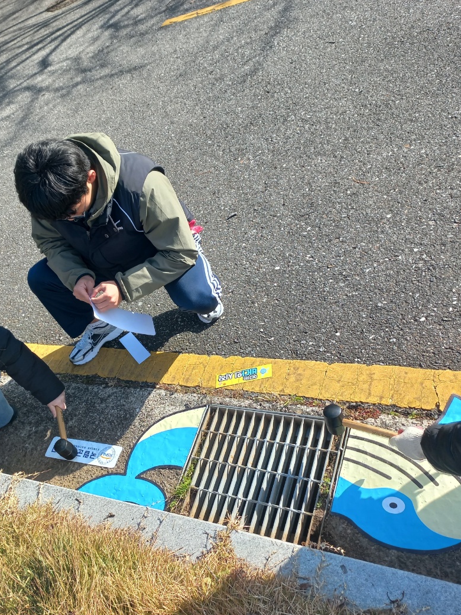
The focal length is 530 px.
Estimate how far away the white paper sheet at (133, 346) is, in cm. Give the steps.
Endpoints: (124, 335), (145, 360)
True span ~ 19.6 cm
Span in the image = sqrt((145 - 124)**2 + (360 - 335)**2) = 33 px
Distance = focal length * true span / span in the image = 530 * 19.6 / 33 = 314.8 cm
